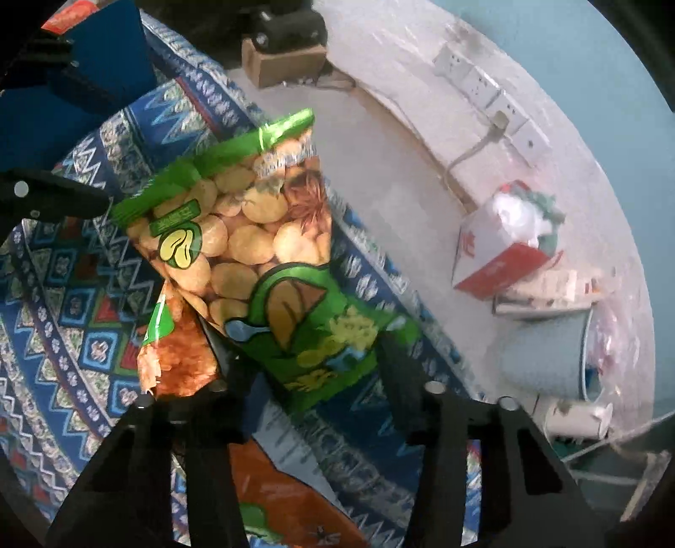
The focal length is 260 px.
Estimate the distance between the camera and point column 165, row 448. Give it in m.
0.053 m
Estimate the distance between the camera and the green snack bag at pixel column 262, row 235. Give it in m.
0.076 m
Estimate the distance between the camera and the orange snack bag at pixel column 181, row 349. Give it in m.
0.085 m
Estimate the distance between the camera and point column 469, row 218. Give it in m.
0.549 m
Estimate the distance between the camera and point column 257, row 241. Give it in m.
0.076 m
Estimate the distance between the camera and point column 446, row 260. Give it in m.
0.602 m
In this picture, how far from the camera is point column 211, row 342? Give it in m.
0.084 m
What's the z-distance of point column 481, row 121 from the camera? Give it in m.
0.457 m
